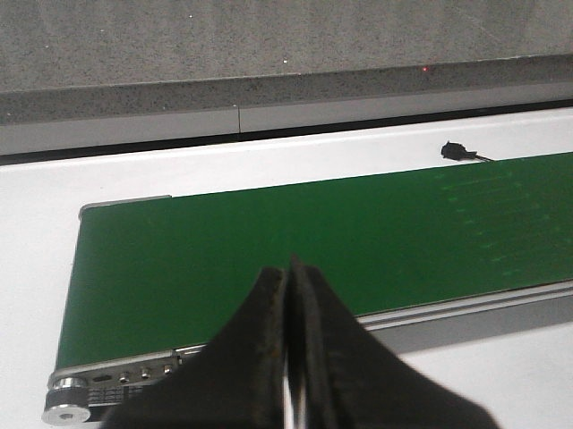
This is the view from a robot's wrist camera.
How far from the camera would you say the spot at pixel 131,48 is? Report lengths in inches. Leave out the unit.

22.0

How far from the camera would you say the spot at pixel 230,117 is? Report lengths in inches. Leave out the unit.

22.2

How far from the camera would you say the spot at pixel 540,380 is? Report lengths in inches. Leave out the unit.

14.1

How far from the camera would you say the spot at pixel 176,365 is? Report lengths in inches. Leave out the unit.

11.8

How far from the camera would you say the spot at pixel 496,354 is? Report lengths in inches. Leave out the unit.

14.7

How far from the camera would you say the spot at pixel 35,250 is? Report lengths in inches. Leave out the unit.

17.3

